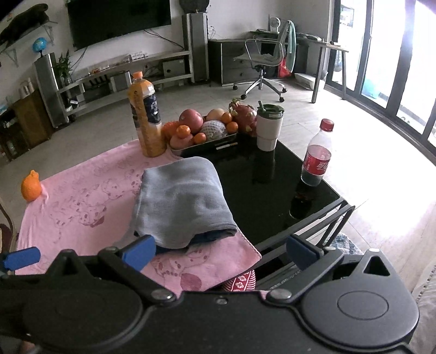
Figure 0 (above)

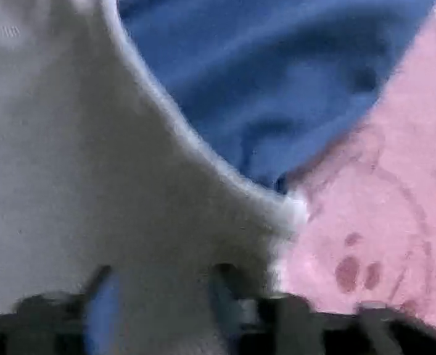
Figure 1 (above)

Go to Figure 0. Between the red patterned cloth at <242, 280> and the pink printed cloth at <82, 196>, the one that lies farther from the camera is the pink printed cloth.
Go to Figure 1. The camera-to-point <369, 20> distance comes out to 166 mm.
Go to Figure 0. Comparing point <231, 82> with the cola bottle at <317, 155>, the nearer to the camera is the cola bottle at <317, 155>.
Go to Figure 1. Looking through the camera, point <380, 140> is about 178 mm away.
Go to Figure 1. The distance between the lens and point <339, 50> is 169 mm.
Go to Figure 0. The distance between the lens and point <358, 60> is 1715 mm.
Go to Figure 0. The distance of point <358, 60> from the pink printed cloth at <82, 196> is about 2933 mm.
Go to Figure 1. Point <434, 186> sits 163 mm from the camera.
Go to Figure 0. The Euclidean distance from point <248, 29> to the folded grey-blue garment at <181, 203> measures 2768 mm.
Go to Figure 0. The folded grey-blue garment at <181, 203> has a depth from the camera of 425 mm.
